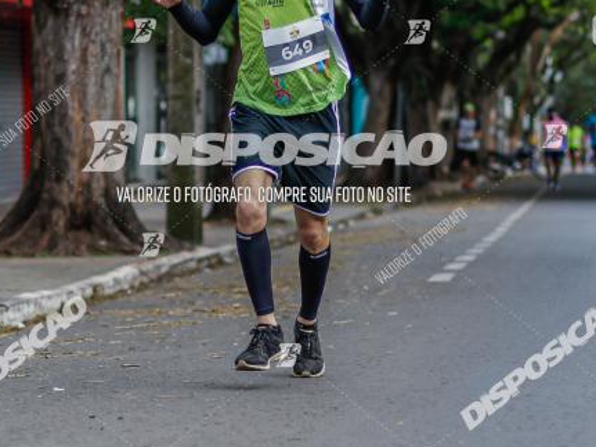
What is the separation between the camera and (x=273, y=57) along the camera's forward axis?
22.7 ft

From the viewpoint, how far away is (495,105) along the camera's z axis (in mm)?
64661

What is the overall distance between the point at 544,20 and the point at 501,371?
37.2m

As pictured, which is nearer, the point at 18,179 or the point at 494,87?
the point at 18,179

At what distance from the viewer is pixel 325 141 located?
6936 millimetres

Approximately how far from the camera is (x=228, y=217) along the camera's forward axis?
20.9 m

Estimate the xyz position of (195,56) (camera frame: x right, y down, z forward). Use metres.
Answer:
(-1.05, -1.71, 16.40)

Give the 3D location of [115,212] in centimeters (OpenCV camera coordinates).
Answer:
(-169, -10, 1488)

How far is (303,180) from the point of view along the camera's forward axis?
22.9ft

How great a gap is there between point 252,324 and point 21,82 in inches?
777

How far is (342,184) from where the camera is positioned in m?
32.2

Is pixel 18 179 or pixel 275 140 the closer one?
pixel 275 140

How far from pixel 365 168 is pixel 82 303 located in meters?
21.3

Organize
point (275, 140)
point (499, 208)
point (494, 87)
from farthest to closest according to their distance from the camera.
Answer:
1. point (494, 87)
2. point (499, 208)
3. point (275, 140)

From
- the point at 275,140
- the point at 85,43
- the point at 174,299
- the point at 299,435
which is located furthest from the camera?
the point at 85,43

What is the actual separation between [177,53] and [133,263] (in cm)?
360

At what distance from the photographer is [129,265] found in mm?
13393

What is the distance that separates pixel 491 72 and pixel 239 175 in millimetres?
38913

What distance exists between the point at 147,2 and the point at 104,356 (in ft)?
48.9

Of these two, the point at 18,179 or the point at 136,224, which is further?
the point at 18,179

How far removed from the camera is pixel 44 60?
1454 centimetres

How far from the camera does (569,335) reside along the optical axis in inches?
340

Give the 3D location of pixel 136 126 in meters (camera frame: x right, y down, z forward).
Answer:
(-3.69, -2.21, 36.69)
